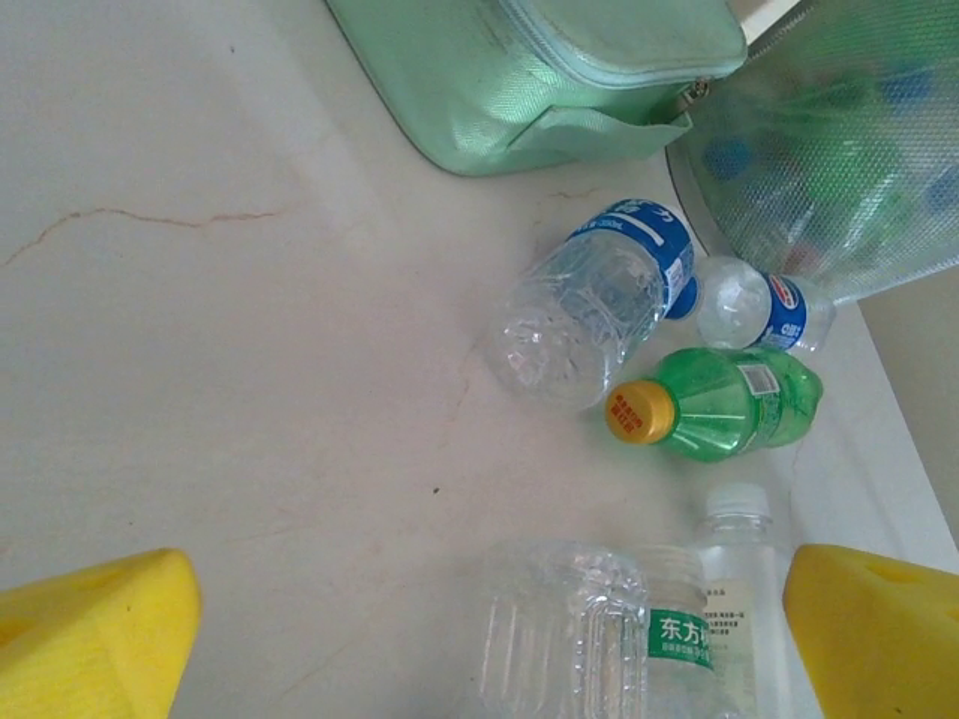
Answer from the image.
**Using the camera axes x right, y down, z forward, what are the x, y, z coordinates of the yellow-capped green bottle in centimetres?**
(11.4, 2.3, 28.7)

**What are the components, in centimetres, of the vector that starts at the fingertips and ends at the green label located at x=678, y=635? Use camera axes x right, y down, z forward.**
(7.7, 7.6, 14.0)

